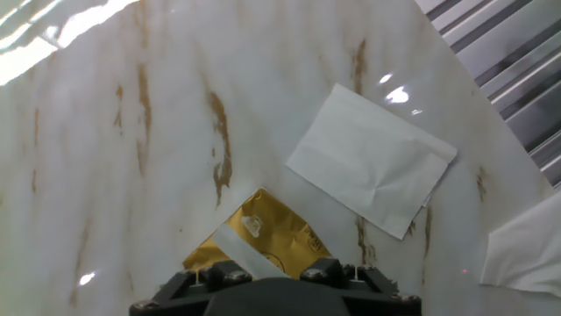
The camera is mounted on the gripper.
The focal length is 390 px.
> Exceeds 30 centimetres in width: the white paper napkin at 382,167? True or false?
false
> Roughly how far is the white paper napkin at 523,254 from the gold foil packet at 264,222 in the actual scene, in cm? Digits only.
24.4
